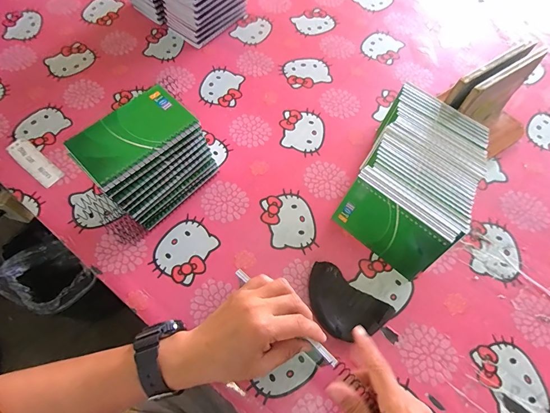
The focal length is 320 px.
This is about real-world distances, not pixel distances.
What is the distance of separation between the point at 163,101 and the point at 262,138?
16.9cm

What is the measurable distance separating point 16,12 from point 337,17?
623 millimetres

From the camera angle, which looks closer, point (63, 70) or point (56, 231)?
point (56, 231)

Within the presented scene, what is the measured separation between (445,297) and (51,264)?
110.5 centimetres

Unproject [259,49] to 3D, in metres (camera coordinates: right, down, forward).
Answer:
(-0.029, -0.294, 0.607)

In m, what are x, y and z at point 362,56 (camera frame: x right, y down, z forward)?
(0.164, -0.280, 0.604)

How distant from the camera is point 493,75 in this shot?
42.3 cm

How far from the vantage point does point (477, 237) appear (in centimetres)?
44.7

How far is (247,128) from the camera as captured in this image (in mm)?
521

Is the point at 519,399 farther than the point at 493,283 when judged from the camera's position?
No

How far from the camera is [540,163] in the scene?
0.505 m

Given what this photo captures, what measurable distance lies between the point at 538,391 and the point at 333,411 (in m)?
0.235

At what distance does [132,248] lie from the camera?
16.97 inches

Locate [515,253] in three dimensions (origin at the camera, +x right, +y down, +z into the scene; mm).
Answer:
(325, 63, 438)

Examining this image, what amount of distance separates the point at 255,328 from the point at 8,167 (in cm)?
46.3

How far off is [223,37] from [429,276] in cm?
54.5

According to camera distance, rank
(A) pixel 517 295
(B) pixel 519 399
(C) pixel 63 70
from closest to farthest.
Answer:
1. (B) pixel 519 399
2. (A) pixel 517 295
3. (C) pixel 63 70

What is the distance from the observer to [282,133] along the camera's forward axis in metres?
0.520

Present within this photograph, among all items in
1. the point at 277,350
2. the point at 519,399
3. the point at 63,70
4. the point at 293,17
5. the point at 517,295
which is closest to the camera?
the point at 277,350

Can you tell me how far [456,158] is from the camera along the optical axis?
0.417 metres

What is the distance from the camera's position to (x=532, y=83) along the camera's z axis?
0.580 metres

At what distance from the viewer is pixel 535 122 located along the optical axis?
540 millimetres

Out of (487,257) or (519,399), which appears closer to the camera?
(519,399)
